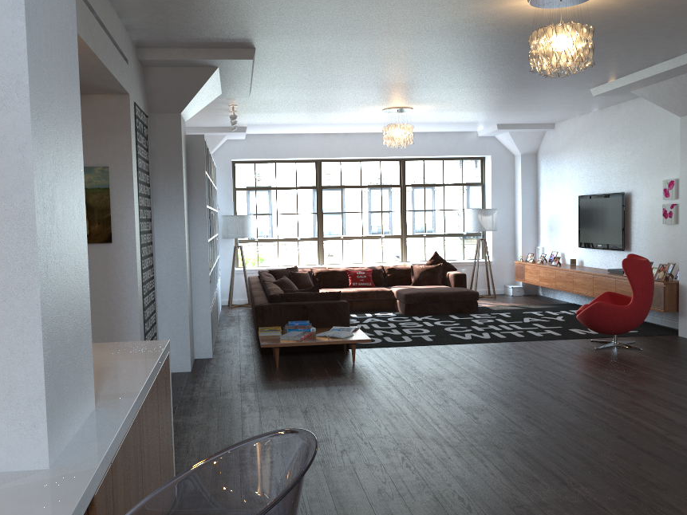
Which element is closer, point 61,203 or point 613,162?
point 61,203

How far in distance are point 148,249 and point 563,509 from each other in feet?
13.6

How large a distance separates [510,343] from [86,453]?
22.3 ft

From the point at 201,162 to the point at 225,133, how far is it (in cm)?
406

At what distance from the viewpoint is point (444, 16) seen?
5403 millimetres

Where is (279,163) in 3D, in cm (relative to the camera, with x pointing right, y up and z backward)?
(-116, 170, -1284)

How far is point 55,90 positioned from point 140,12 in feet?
11.0

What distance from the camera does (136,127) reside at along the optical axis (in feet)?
19.1

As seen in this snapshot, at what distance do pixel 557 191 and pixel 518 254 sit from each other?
150 cm

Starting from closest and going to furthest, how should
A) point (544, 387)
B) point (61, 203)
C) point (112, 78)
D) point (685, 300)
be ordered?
1. point (61, 203)
2. point (112, 78)
3. point (544, 387)
4. point (685, 300)

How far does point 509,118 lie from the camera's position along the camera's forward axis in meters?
11.3

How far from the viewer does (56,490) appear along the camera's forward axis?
5.42ft

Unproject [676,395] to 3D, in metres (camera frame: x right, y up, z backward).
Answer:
(2.65, -1.11, -5.71)

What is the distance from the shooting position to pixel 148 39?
19.0 feet

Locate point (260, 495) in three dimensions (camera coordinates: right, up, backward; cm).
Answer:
(-20, -56, -165)

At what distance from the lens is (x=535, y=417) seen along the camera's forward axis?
5.18 metres

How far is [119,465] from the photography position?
2.12 m

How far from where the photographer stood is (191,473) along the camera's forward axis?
1709 millimetres

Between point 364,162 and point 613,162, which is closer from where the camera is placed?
point 613,162

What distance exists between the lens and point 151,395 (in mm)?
2917

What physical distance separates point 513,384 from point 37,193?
16.7 ft

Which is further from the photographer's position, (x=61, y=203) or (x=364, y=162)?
(x=364, y=162)

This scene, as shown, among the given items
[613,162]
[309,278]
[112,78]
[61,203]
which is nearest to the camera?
[61,203]
